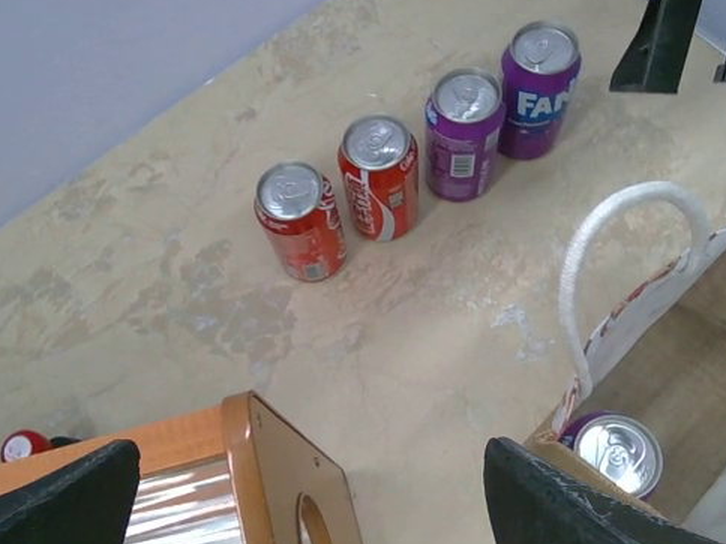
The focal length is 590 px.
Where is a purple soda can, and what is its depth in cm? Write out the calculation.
Location: (542, 57)
Edge pixels: (539, 157), (542, 22)
Apparent size = √((542 - 539)² + (157 - 22)²) = 135 px
True size ≈ 11.6 cm
Depth = focal length · true size / apparent size = 590 · 11.6 / 135 = 50.7 cm
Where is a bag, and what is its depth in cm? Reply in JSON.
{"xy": [705, 345], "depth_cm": 48.8}
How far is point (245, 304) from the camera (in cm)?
55.7
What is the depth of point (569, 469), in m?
0.34
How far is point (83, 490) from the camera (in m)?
0.12
